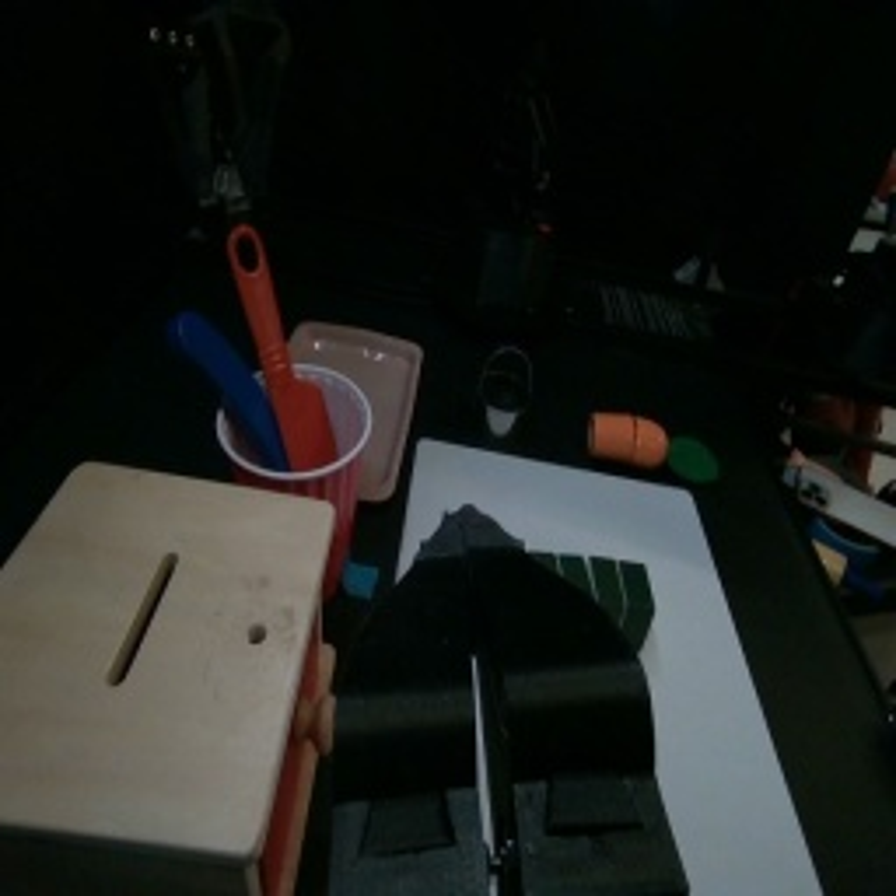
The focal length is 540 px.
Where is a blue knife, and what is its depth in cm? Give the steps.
Location: (208, 365)
Edge pixels: (223, 399), (253, 376)
Span in pixels = sqrt((253 - 223)^2 + (399 - 376)^2) = 38 px
True span ≈ 2.6 cm
Distance from the camera = focal length * true span / span in pixels = 540 * 2.6 / 38 = 36.9 cm
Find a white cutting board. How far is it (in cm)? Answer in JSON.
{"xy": [719, 719], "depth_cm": 40.4}
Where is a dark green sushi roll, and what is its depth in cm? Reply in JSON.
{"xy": [607, 586], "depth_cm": 41.4}
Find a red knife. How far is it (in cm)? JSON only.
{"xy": [260, 323], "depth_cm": 39.4}
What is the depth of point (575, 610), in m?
0.09
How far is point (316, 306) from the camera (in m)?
0.72
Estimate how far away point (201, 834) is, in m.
0.20
